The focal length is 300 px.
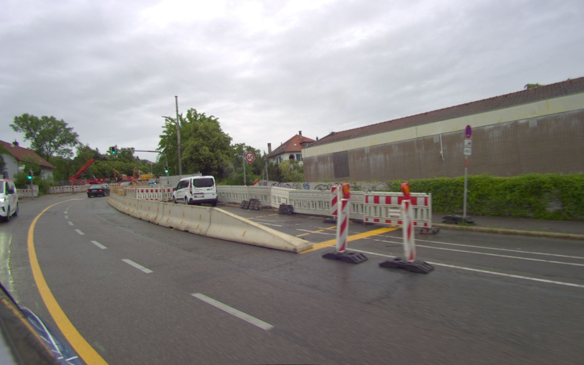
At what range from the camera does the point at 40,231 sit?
429 inches

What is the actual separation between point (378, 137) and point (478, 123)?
638 cm

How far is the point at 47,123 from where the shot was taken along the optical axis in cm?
7148

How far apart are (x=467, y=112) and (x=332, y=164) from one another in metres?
10.3

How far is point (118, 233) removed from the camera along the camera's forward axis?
32.8ft

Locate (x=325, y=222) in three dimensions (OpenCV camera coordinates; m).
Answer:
(1.40, 1.46, 11.20)

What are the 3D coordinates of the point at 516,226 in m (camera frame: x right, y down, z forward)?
(6.19, 1.19, 8.19)

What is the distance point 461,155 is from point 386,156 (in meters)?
4.88

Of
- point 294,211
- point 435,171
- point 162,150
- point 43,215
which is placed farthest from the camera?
point 162,150

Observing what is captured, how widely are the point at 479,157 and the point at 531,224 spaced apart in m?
12.0

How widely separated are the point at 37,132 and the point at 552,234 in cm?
8708

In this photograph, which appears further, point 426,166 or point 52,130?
point 52,130

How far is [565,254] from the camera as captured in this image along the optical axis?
29.4ft

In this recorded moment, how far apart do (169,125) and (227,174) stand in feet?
67.0

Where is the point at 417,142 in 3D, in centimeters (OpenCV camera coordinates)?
(891, -258, 2078)

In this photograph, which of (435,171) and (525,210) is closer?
(525,210)

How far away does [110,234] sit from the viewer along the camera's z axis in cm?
995

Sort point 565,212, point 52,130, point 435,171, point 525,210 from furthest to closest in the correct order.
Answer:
point 52,130
point 435,171
point 525,210
point 565,212

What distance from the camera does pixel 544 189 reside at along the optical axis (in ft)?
30.6

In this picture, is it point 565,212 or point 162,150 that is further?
point 162,150

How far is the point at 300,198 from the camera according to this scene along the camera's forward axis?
1308cm

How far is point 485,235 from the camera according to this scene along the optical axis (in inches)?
324

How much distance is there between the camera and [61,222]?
45.1 ft
